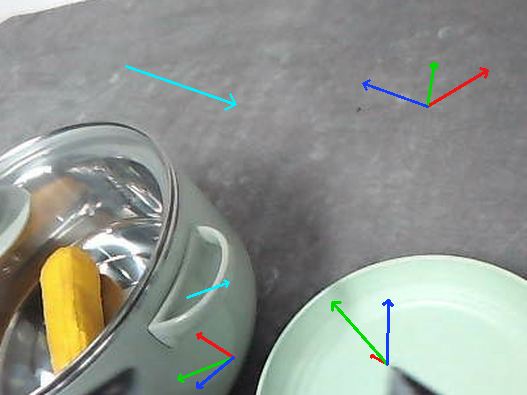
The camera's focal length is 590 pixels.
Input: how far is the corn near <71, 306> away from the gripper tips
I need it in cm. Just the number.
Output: 31.8
